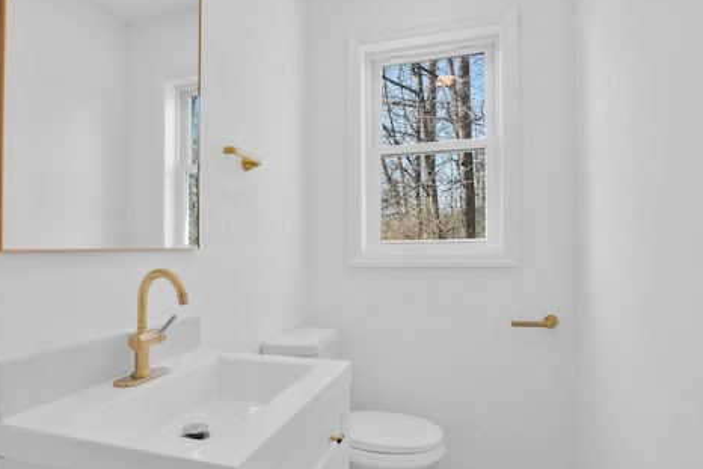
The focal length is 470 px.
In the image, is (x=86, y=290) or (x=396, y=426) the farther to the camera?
(x=396, y=426)

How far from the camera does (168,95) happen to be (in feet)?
4.44

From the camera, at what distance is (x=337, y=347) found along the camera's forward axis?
2306 millimetres

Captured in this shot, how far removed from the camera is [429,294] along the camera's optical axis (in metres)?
2.28

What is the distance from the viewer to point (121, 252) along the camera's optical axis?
117cm

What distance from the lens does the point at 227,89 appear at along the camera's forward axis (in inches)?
66.3

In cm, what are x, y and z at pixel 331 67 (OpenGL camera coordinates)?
(-11, 86, -248)

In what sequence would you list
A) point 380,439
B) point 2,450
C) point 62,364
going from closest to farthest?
point 2,450, point 62,364, point 380,439

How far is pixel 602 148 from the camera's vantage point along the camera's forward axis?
5.60 feet

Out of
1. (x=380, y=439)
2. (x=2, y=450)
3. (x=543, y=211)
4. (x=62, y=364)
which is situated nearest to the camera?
(x=2, y=450)

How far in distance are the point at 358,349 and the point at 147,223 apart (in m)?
1.39

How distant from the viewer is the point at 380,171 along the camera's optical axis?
8.23ft

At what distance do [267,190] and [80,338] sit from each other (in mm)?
1111

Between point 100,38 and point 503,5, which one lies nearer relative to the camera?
point 100,38

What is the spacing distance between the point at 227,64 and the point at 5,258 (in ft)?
3.56

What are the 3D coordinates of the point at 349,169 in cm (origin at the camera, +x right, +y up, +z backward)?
(-2, 33, -242)

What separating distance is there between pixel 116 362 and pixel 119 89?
2.25 feet

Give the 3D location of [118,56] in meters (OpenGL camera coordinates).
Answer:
(-0.59, 0.45, -1.16)

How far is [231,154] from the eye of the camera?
167cm

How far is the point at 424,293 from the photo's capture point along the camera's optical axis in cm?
229

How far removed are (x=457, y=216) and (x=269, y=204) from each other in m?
0.96

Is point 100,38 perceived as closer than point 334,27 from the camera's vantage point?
Yes

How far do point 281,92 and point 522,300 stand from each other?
143 centimetres
